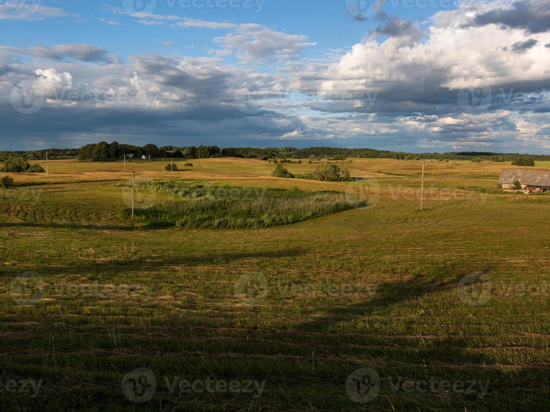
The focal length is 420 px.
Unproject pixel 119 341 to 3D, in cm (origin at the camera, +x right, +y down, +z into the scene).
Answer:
(-226, 197, 608)

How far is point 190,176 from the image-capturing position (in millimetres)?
79818

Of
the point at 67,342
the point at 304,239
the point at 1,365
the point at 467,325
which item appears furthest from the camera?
the point at 304,239

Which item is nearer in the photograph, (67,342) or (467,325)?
(67,342)

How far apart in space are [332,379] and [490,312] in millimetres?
5109

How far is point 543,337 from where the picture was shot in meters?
6.78

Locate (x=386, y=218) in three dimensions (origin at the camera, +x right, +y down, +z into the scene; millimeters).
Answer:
(9344, 1078, 34706)

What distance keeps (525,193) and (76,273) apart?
214 ft

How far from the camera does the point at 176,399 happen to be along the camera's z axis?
170 inches

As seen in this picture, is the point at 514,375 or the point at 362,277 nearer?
the point at 514,375

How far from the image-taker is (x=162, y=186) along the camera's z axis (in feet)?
181

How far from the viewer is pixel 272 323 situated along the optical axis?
7.41 m

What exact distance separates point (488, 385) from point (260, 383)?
2.66 meters

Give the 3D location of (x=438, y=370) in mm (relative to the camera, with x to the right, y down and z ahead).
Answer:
(2096, 2105, 5315)

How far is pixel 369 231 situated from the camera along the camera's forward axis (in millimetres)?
26479

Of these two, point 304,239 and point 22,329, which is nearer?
point 22,329

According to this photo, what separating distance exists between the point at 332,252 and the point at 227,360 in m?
12.3

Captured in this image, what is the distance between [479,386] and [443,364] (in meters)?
0.78

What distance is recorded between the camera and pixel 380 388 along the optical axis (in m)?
4.70

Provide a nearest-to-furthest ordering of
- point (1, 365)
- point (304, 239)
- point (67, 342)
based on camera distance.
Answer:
point (1, 365) → point (67, 342) → point (304, 239)

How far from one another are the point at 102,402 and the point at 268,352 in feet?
7.94

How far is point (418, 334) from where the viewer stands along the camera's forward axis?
6.98 meters

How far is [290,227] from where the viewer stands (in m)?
32.1
